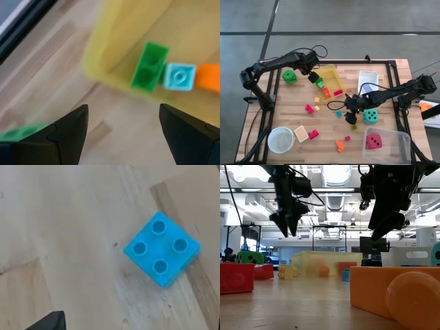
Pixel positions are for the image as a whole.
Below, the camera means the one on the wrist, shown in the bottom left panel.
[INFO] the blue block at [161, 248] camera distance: 184 millimetres
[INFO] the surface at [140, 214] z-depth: 215 millimetres
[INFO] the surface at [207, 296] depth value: 192 millimetres
